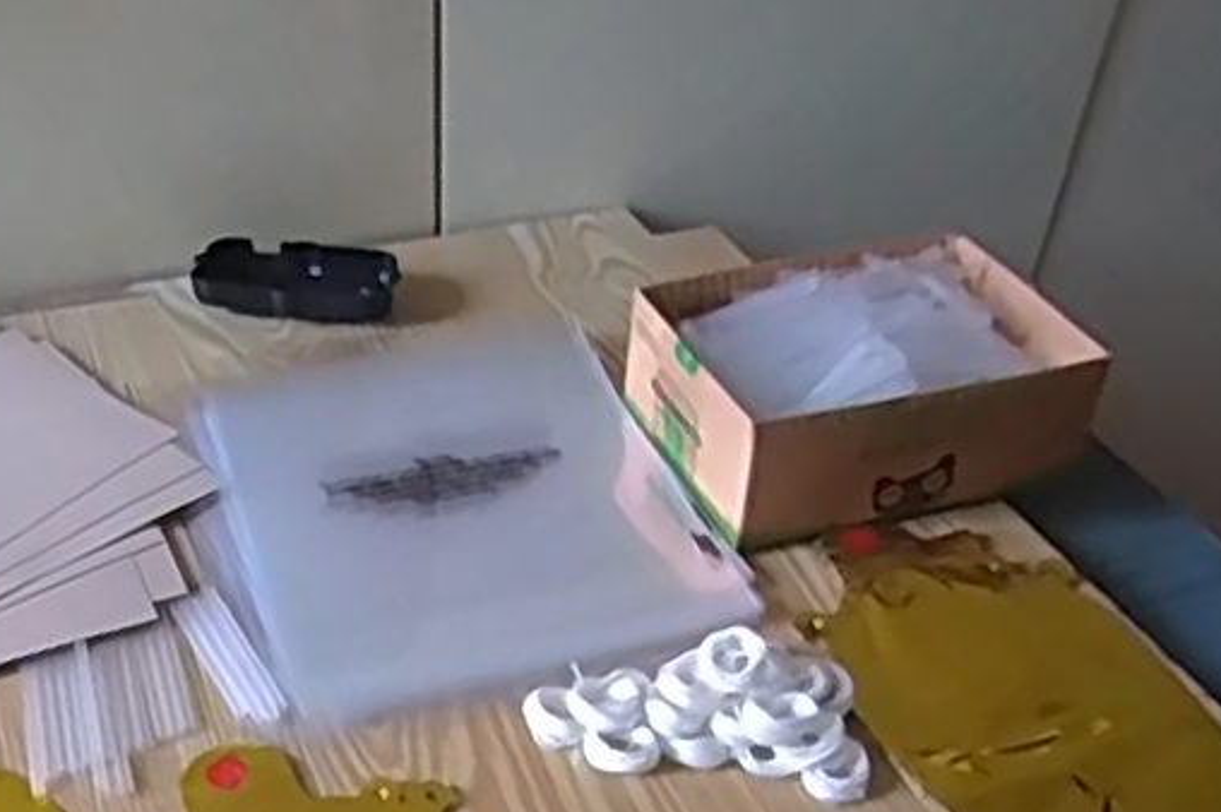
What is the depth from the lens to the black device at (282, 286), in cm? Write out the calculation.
Opposite edges: (190, 271), (396, 292)
Physical size across the line of sight ≈ 11.4 cm
Size in the image = sqrt((396 - 190)^2 + (292 - 271)^2) = 207 px
Focal length ≈ 1420 px
Distance = focal length * physical size / size in the image = 1420 * 11.4 / 207 = 78.2 cm
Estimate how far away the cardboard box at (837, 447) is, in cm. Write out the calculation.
Opposite edges: (644, 432), (1096, 341)
Physical size across the line of sight ≈ 21.6 cm
Size in the image = sqrt((1096 - 644)^2 + (432 - 341)^2) = 461 px
Distance = focal length * physical size / size in the image = 1420 * 21.6 / 461 = 66.5 cm
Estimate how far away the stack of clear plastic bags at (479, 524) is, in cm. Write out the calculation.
Opposite edges: (239, 585), (676, 474)
Physical size across the line of sight ≈ 21.0 cm
Size in the image = sqrt((676 - 239)^2 + (585 - 474)^2) = 451 px
Distance = focal length * physical size / size in the image = 1420 * 21.0 / 451 = 66.1 cm
